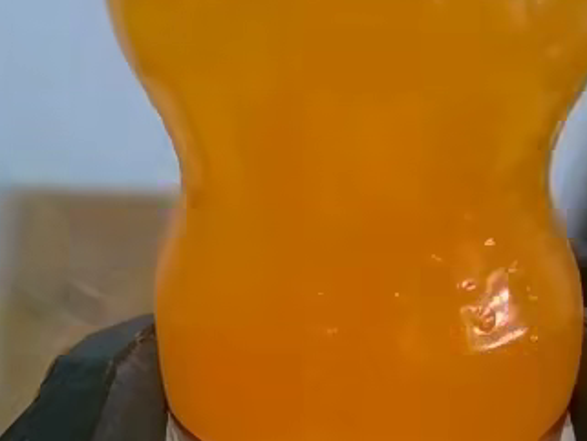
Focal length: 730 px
Prompt: What is the direct line distance between the point at (505, 280) and the point at (278, 383) (m)? Digits only.
Response: 0.027

Prompt: What is the direct line distance between the point at (392, 319) and the point at (286, 425) (m)? Digits only.
Response: 0.016

Prompt: What is the distance between the camera and the point at (278, 383) (m)? Digits only.
Response: 0.076

Prompt: Is the point at (260, 196) at less than 0.098 m from the camera? Answer yes or no.
Response: Yes

Prompt: The point at (167, 414) closer than 0.17 m to the lens? Answer yes or no.
Response: Yes

